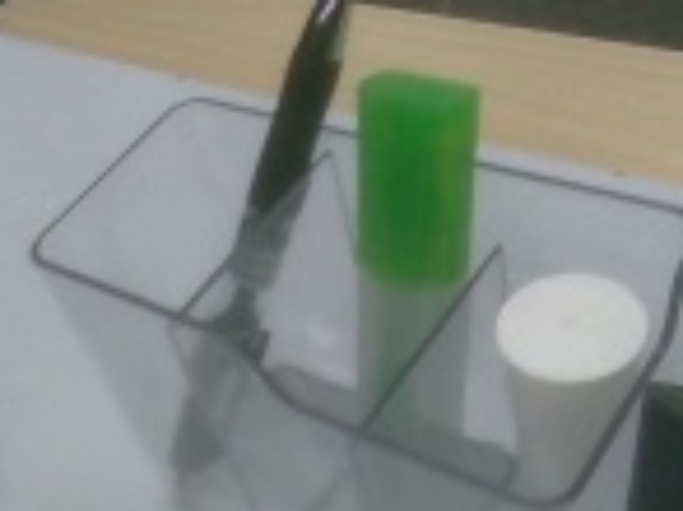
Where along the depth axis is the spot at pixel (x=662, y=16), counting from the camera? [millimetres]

1614 millimetres

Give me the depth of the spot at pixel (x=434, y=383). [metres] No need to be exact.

0.21 metres

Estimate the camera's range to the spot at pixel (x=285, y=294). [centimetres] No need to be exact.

23 centimetres

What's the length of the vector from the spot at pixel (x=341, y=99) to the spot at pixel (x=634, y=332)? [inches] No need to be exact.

11 inches

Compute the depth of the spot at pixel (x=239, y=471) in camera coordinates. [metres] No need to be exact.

0.24 metres

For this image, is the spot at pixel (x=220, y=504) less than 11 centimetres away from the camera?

Nope

